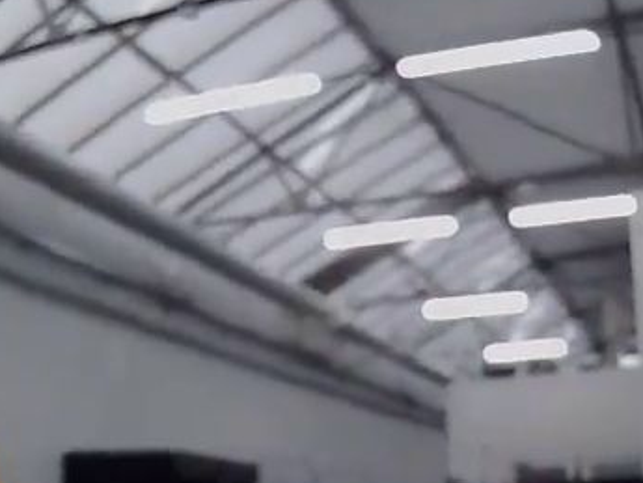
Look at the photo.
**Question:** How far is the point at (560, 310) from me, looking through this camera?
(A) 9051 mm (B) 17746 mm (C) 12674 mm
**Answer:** (A)

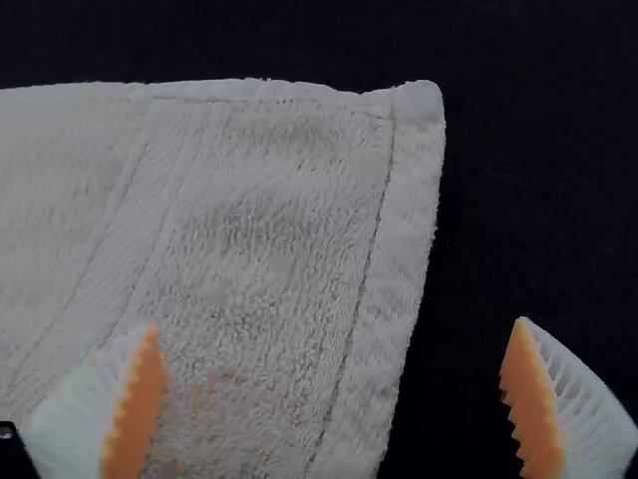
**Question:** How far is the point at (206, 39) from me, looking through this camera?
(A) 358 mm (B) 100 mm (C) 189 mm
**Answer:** (C)

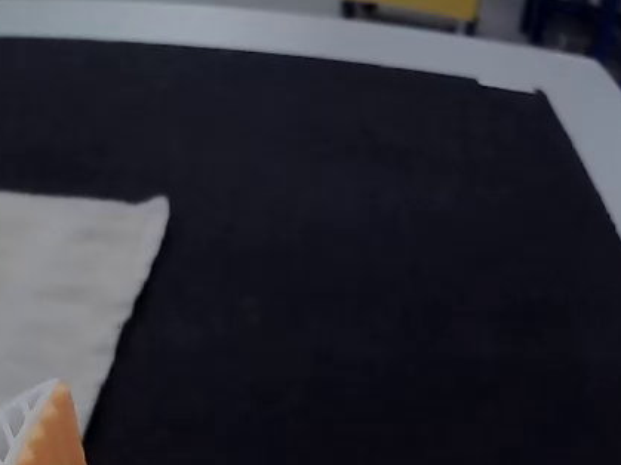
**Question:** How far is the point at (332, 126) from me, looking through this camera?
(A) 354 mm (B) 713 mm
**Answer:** (B)

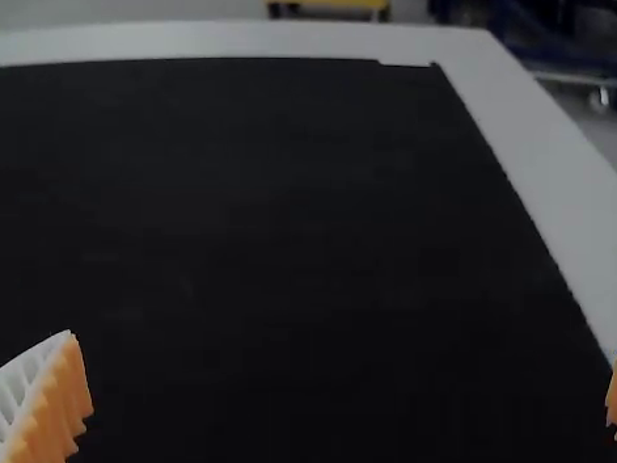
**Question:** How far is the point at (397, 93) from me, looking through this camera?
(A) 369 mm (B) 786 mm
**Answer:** (B)

